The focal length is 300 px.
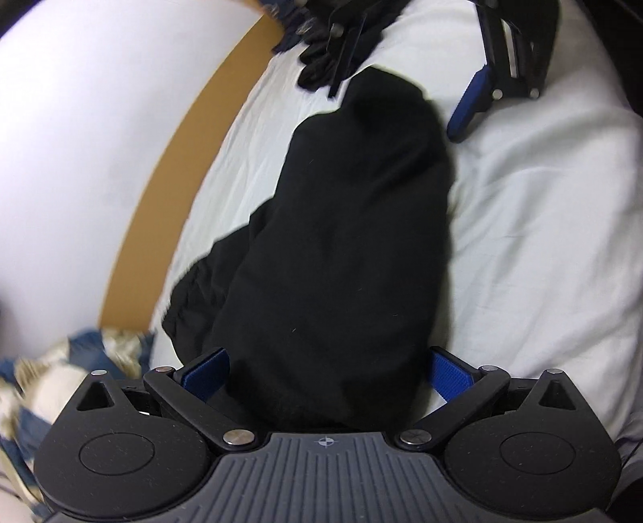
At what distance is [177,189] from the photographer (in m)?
1.038

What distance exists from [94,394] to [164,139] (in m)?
1.228

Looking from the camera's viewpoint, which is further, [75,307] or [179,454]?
[75,307]

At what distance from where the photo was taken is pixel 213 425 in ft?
0.209

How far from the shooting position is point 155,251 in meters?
1.024

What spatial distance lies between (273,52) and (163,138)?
672mm

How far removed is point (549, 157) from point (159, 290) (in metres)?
1.223

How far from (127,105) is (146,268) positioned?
68.1 cm

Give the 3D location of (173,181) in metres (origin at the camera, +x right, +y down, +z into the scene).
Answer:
(-0.605, -0.368, 1.021)

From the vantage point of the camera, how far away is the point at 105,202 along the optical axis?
2.922 ft

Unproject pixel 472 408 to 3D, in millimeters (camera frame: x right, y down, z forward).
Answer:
(39, 36, 67)

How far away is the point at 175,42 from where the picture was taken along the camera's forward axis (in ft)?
2.869

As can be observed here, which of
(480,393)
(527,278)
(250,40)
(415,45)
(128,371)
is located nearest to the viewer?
(480,393)

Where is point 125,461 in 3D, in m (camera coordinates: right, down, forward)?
(-0.040, 0.037, 0.040)

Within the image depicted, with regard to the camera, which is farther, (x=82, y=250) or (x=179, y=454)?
(x=82, y=250)

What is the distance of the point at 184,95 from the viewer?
976mm

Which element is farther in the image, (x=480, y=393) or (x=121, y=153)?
(x=121, y=153)

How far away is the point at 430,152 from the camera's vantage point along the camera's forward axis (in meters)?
0.181

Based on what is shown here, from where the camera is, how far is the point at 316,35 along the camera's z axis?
1.317 ft

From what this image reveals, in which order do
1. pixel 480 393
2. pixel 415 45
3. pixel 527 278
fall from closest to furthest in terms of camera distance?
pixel 480 393 → pixel 527 278 → pixel 415 45

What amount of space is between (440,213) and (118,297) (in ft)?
3.891

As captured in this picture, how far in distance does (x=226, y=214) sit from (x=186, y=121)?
0.626m

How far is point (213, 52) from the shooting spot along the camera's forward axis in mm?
985
